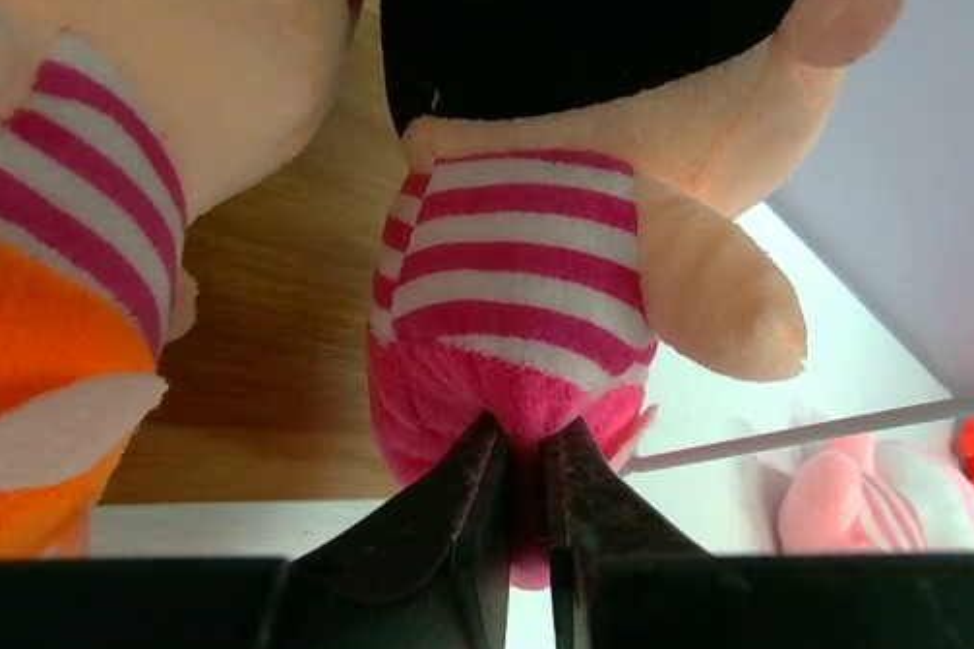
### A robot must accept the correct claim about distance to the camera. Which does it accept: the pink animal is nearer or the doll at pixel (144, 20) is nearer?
the doll is nearer

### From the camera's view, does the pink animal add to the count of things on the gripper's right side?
yes

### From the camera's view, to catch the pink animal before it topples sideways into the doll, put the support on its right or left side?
left

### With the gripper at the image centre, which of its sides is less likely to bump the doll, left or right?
right

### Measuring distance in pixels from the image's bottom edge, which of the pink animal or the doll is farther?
the doll

